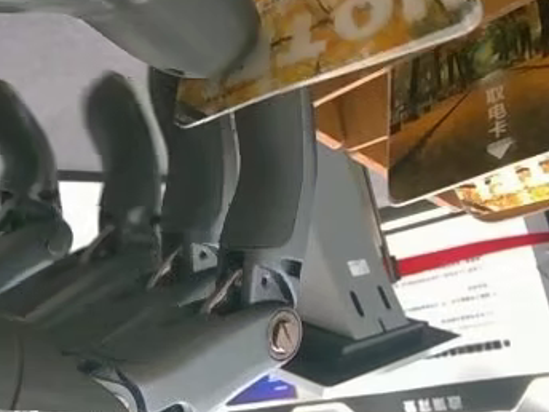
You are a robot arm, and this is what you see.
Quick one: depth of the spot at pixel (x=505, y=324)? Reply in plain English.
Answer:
From where the picture was taken, the spot at pixel (x=505, y=324) is about 24.7 ft away.
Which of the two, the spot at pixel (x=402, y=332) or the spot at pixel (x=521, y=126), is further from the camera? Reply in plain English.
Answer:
For the spot at pixel (x=402, y=332) versus the spot at pixel (x=521, y=126), the deeper object is the spot at pixel (x=402, y=332).
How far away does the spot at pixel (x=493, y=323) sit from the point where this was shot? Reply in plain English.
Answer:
The range from the camera to the spot at pixel (x=493, y=323) is 24.8 ft.
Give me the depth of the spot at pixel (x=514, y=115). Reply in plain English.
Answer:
Looking through the camera, the spot at pixel (x=514, y=115) is about 0.5 ft away.
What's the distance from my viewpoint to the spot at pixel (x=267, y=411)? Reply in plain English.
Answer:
The camera sees the spot at pixel (x=267, y=411) at a depth of 27.6 ft.
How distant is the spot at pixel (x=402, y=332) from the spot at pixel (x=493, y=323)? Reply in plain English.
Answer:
The 3D distance between the spot at pixel (x=493, y=323) and the spot at pixel (x=402, y=332) comes to 21.9 ft.
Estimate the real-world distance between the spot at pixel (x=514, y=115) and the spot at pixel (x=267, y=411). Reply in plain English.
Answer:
A string stretched from the spot at pixel (x=514, y=115) to the spot at pixel (x=267, y=411) would measure 28.3 ft.
